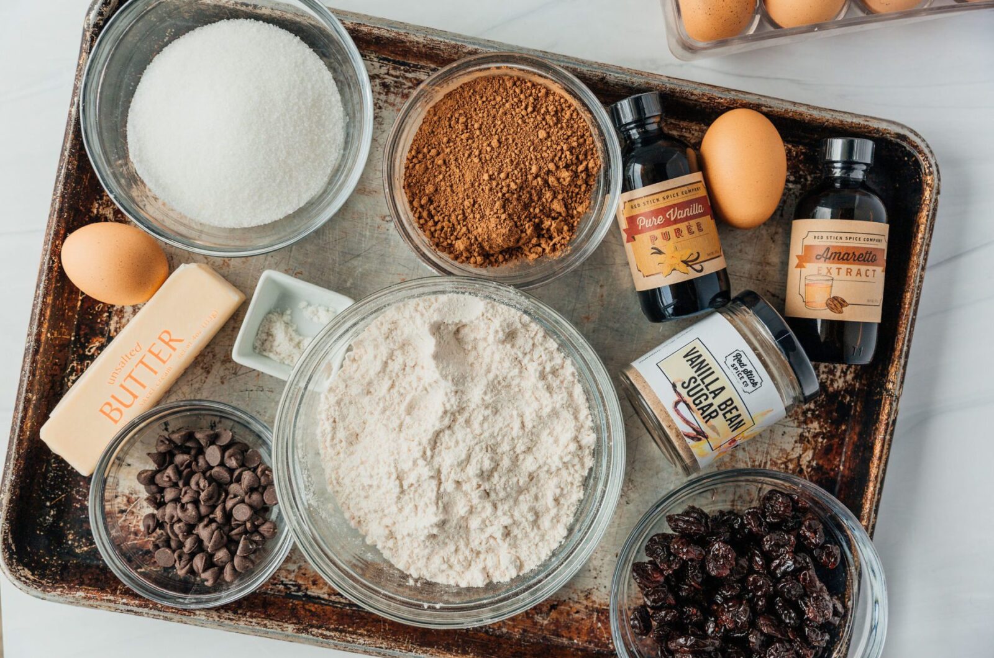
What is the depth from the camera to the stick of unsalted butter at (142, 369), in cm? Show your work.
Opposite edges: (219, 273), (60, 457)
True size parallel to the image plane ~ 11.9 cm
Size in pixels = sqrt((219 - 60)**2 + (457 - 273)**2) = 243 px
Focal length ~ 1310 px
Distance = focal length * true size / size in pixels = 1310 * 11.9 / 243 = 64.2 cm
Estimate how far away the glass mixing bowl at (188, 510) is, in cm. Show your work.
Opposite edges: (194, 399), (194, 609)
True size parallel to the image plane ~ 10.4 cm
Size in pixels = 609 - 399 = 210 px
Distance = focal length * true size / size in pixels = 1310 * 10.4 / 210 = 64.9 cm
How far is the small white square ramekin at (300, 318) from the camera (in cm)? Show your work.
Opposite edges: (309, 282), (274, 376)
True size parallel to the image plane ~ 4.9 cm
Size in pixels = sqrt((309 - 274)**2 + (376 - 282)**2) = 100 px
Distance = focal length * true size / size in pixels = 1310 * 4.9 / 100 = 64.2 cm
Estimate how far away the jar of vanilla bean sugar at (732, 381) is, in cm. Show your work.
Opposite edges: (646, 430), (794, 334)
True size parallel to the image plane ~ 8.5 cm
Size in pixels = sqrt((794 - 646)**2 + (430 - 334)**2) = 176 px
Distance = focal length * true size / size in pixels = 1310 * 8.5 / 176 = 63.3 cm
